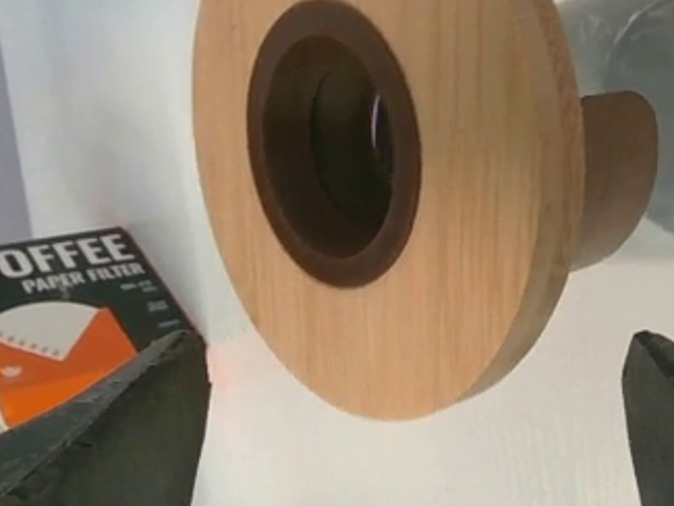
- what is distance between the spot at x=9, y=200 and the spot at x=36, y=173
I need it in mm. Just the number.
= 111
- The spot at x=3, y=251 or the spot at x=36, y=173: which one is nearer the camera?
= spot at x=3, y=251
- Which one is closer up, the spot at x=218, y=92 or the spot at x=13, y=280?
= spot at x=218, y=92
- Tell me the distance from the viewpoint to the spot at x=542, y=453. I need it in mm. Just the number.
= 352
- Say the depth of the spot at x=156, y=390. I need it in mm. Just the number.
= 122
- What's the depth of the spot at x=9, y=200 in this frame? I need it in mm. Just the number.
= 883
